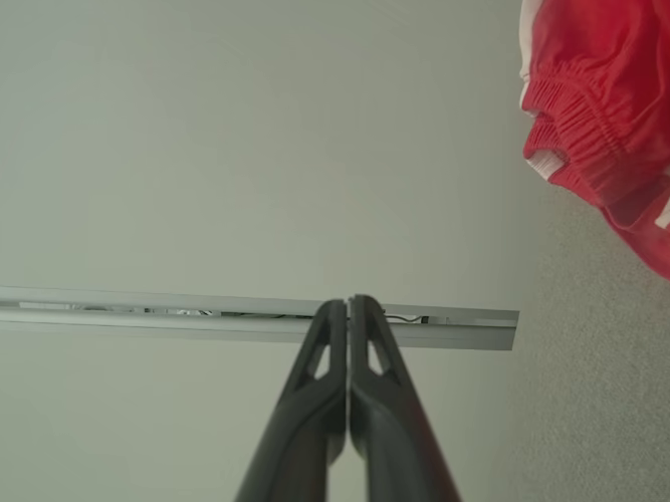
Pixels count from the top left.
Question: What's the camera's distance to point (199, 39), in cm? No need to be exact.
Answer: 65 cm

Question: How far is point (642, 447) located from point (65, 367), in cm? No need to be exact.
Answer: 82 cm

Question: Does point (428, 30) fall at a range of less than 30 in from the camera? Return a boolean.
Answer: True

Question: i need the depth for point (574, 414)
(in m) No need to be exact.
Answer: 0.29 m

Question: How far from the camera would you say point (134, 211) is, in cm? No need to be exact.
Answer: 72 cm

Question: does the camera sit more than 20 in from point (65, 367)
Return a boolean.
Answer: True

